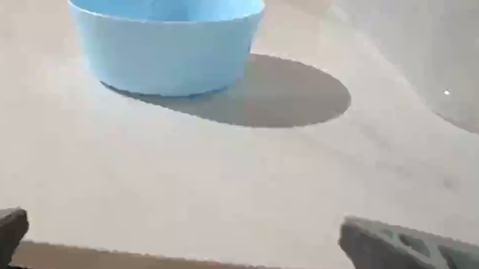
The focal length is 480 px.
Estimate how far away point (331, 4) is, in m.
0.55
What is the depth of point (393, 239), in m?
0.09
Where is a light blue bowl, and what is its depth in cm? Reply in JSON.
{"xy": [154, 39], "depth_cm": 24.6}
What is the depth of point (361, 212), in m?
0.18
